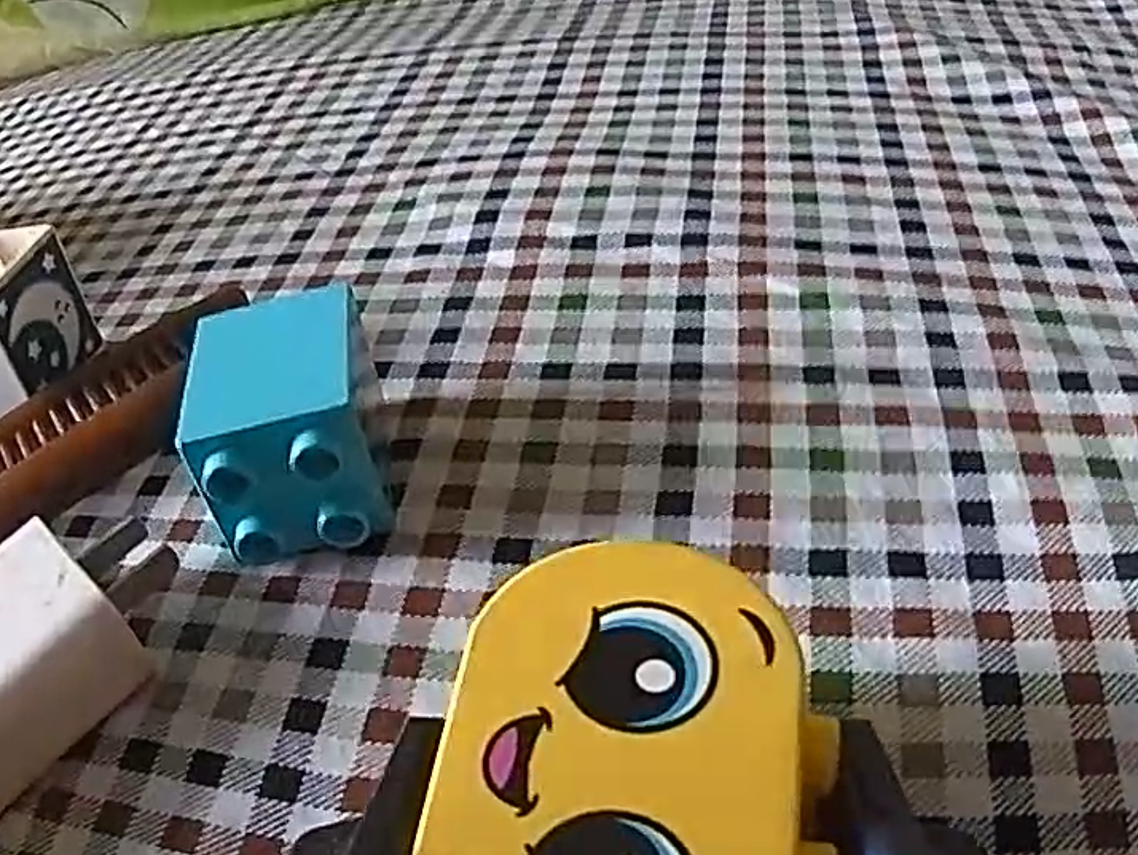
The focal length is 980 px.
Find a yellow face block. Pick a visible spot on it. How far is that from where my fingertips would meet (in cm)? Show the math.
Where the fingertips would meet: pixel (640, 761), depth ≈ 12.9 cm
Yellow face block: pixel (616, 799), depth ≈ 9.4 cm
Forward = object depth − fingertip depth = 9.4 − 12.9 = -3.5 cm
Right of the fingertips ≈ -0.3 cm
Down from the fingertips ≈ -0.6 cm
Total distance = √(forward² + right² + down²) = √((-3.5)² + (-0.3)² + (-0.6)²) = 3.6 cm
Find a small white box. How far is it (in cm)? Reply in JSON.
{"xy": [3, 318], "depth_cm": 18.1}
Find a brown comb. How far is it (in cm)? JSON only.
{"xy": [102, 418], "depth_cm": 18.5}
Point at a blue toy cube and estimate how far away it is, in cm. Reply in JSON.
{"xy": [279, 375], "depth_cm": 16.0}
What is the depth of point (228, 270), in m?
0.249
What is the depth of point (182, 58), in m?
0.393
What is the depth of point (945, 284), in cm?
21.5
